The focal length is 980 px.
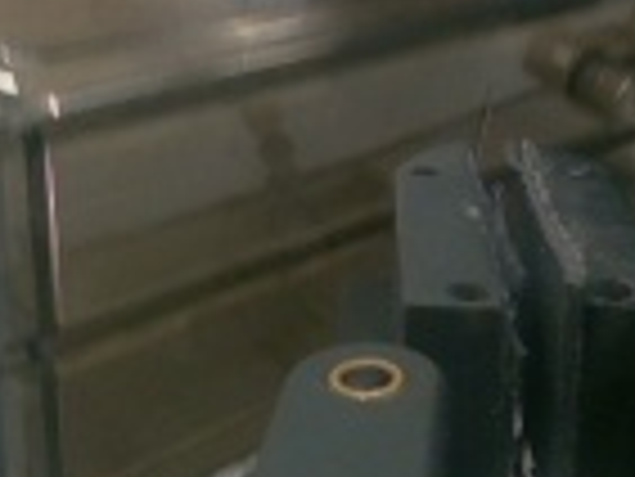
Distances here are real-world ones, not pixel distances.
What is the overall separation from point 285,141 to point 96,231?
1.06 inches

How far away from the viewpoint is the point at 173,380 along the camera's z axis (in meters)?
0.140

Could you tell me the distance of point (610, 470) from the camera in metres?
0.077

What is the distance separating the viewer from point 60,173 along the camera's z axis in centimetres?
10.8

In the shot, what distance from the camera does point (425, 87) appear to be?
13.8 cm

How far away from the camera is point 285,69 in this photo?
12.0 centimetres

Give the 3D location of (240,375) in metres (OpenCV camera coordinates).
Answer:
(-0.011, 0.021, 0.150)

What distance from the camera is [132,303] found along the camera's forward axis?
0.415 feet

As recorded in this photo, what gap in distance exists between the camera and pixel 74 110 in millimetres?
104

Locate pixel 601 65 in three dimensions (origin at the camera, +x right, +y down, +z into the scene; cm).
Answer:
(4.8, -2.9, 16.1)

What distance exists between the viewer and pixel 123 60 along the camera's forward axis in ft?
0.362

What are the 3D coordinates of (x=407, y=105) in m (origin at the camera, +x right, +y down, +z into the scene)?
(0.013, -0.019, 0.138)

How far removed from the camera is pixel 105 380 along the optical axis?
131mm
